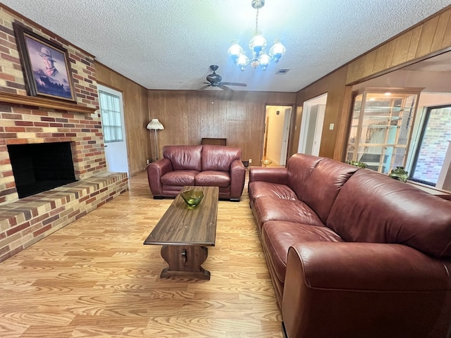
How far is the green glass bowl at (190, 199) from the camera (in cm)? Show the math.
Endpoints: (180, 195), (203, 195)
Actual size ≈ 21.8 cm
Size in pixels = 203 - 180 = 23 px
Focal length ≈ 180 px
Depth = focal length × actual size / size in pixels = 180 × 21.8 / 23 = 170.6 cm
